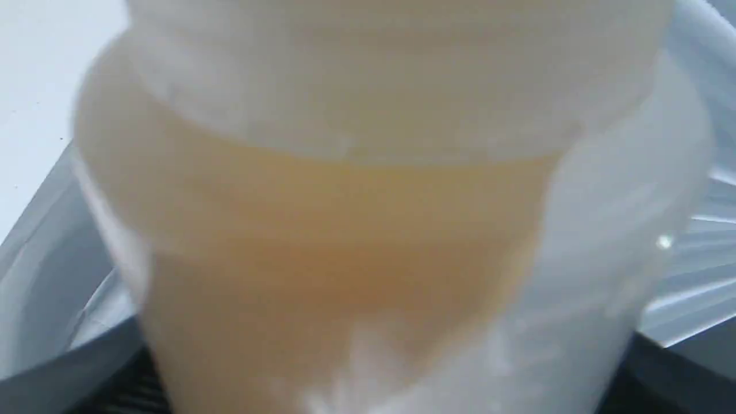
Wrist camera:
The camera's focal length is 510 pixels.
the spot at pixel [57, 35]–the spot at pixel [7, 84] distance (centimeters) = 4
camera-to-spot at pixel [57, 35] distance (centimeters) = 30
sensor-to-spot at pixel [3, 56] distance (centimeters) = 28
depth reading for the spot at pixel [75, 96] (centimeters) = 35
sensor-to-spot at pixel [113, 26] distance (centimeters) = 33
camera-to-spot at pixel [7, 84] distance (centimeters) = 30
